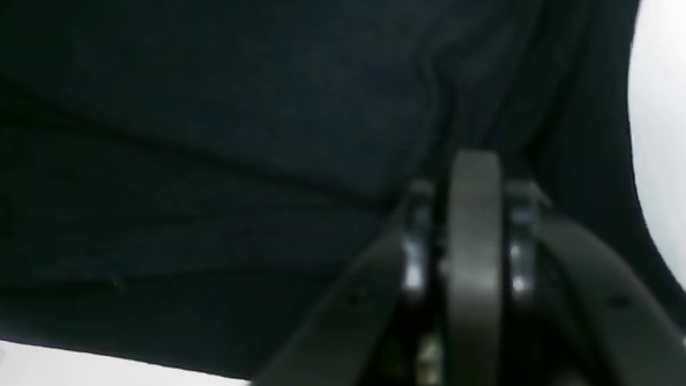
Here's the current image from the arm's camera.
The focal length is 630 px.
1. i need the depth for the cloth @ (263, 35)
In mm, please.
198 mm
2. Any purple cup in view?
No
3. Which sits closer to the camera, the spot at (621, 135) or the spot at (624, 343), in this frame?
The spot at (624, 343)
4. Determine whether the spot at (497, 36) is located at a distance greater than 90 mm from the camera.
Yes
